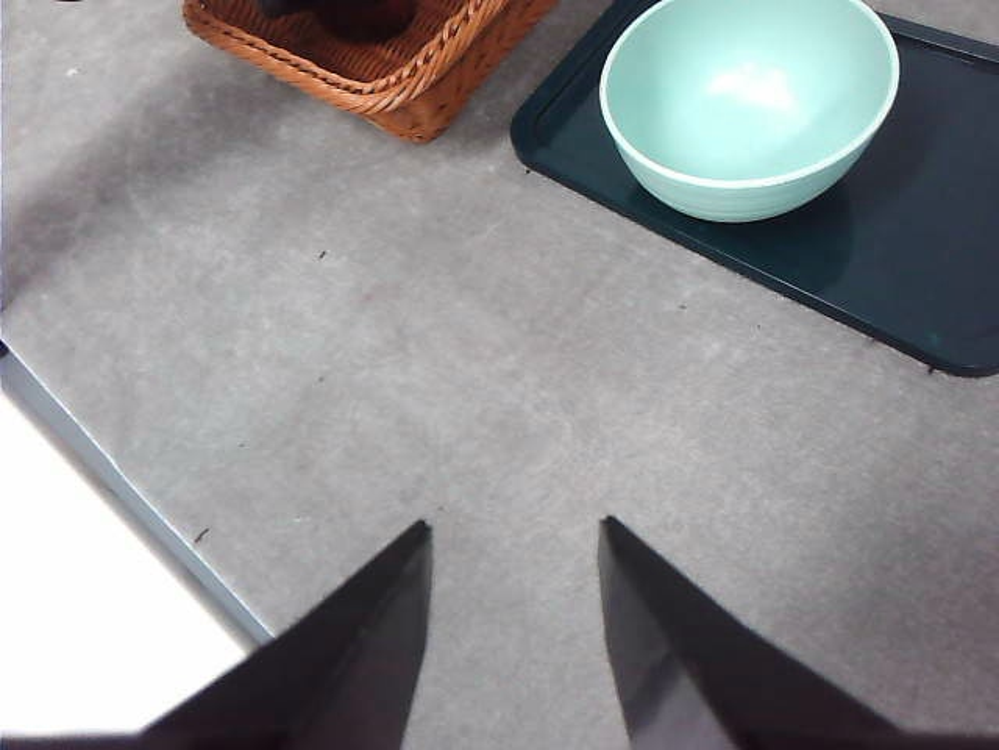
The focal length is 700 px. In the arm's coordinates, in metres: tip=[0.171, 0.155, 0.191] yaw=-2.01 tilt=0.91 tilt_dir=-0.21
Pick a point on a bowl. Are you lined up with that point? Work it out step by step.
Bowl: pixel (750, 102)
Spot straight below the gripper: (636, 663)
Offset right in the picture: about 0.079 m
Offset up in the picture: about 0.259 m
Picture right, in the arm's axes = (cos(yaw), sin(yaw)) = (cos(-2.01), sin(-2.01)) = (-0.425, -0.905)
Picture up, in the arm's axes = (-sin(yaw), cos(yaw)) = (0.905, -0.425)
Move = offset right * picture right + offset up * picture up = 0.079 * (-0.425, -0.905) + 0.259 * (0.905, -0.425) = (0.201, -0.182) m
New position = tip + move = (0.171, 0.155) + (0.201, -0.182) = (0.372, -0.027) m
Length of the move = sqrt(0.201^2 + (-0.182)^2) = 0.271 m
Lined up (within 0.02 m)? 0.271 >= 0.02, so no
